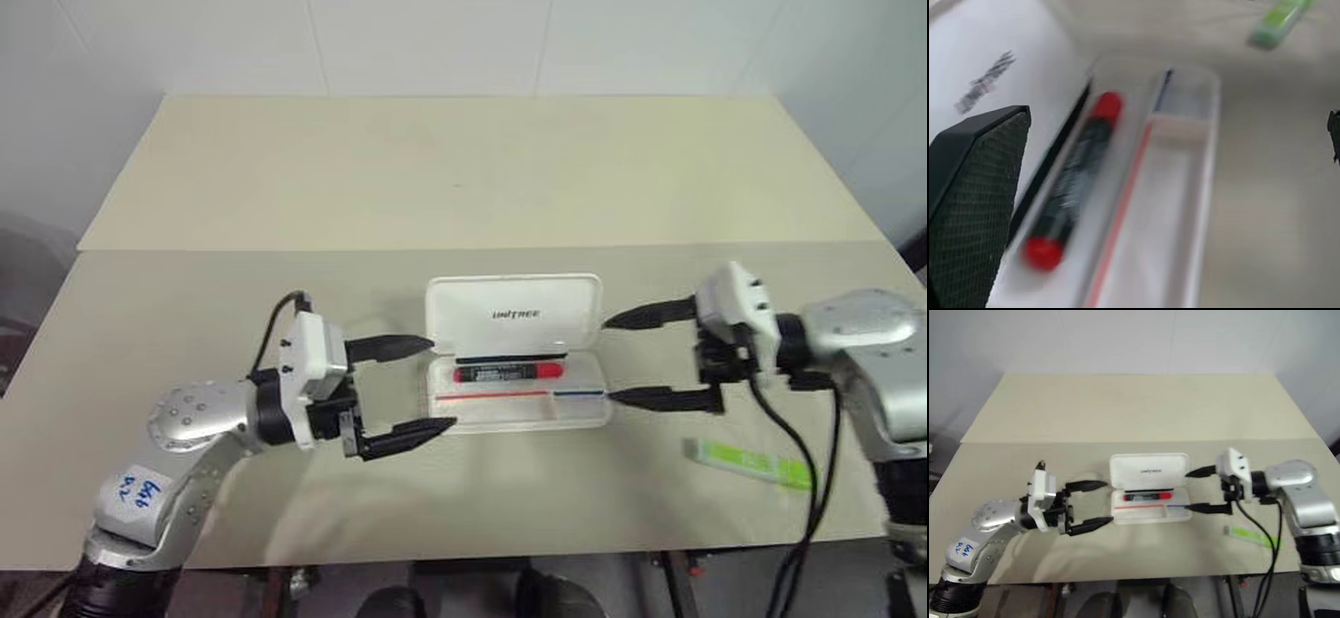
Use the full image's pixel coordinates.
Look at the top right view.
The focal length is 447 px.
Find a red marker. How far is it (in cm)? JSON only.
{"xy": [1073, 178], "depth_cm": 21.9}
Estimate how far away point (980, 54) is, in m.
0.226
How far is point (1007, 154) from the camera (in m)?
0.089
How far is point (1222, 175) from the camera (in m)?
0.242
